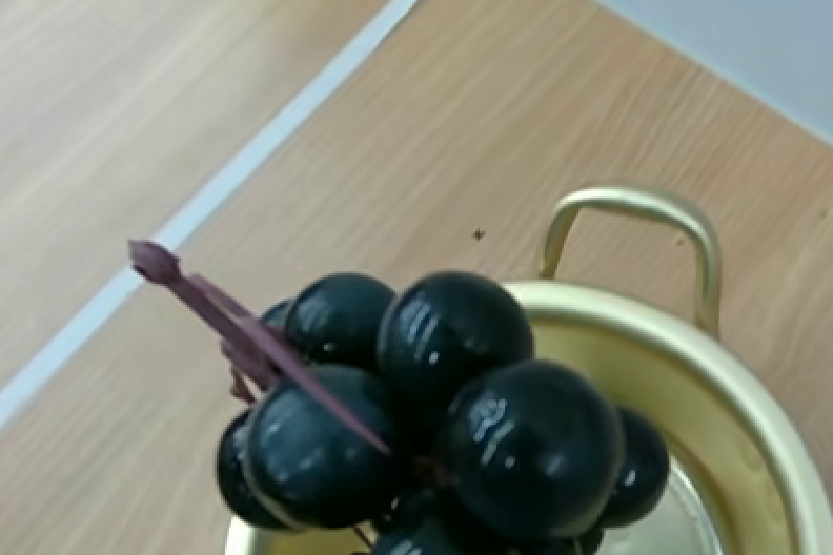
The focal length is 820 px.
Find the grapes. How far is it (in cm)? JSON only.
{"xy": [486, 444], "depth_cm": 10.0}
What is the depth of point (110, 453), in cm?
31.8
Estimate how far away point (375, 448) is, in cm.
10.5
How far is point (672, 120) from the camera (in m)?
0.334
